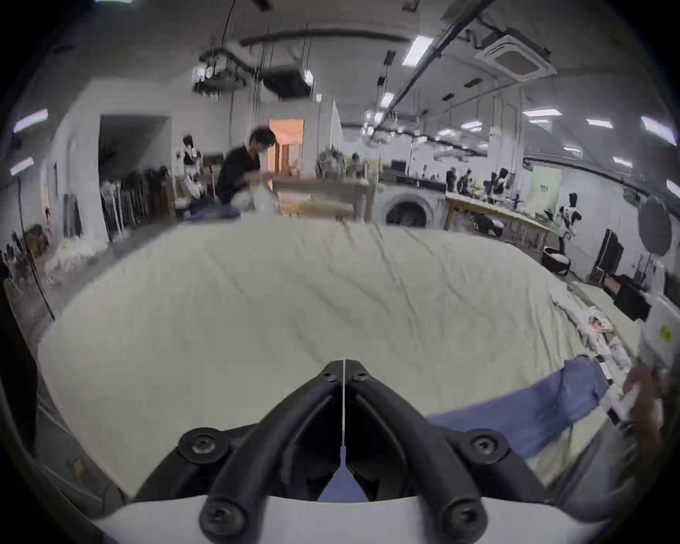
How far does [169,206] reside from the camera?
321.8 centimetres

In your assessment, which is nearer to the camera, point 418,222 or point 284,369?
point 284,369

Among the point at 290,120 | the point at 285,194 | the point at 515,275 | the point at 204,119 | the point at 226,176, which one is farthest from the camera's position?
the point at 290,120

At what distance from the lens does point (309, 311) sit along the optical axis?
383 mm

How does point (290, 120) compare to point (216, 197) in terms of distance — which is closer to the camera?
point (216, 197)

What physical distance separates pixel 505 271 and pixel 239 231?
107.5 cm

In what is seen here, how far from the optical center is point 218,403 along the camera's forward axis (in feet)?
0.66

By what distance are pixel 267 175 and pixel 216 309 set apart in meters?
1.49

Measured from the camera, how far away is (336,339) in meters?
0.33

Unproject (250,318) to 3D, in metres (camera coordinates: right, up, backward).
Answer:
(-0.166, -0.085, -0.345)

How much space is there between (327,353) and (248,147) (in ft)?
5.85

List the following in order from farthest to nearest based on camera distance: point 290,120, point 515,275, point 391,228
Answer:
point 290,120, point 391,228, point 515,275

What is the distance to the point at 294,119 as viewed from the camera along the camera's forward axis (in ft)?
16.27

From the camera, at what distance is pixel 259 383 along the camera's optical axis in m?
0.24

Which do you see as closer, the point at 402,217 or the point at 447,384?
the point at 447,384

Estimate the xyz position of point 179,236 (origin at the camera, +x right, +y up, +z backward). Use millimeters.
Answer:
(-640, 143, -631)

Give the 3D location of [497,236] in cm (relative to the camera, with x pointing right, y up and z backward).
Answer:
(344.3, 80.4, -352.1)

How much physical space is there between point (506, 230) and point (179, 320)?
5254 mm

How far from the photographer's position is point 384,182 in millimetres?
1390

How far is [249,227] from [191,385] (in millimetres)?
674

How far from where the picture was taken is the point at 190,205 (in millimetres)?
2680

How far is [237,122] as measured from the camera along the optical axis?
425.6 cm

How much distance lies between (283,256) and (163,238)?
55.8 centimetres
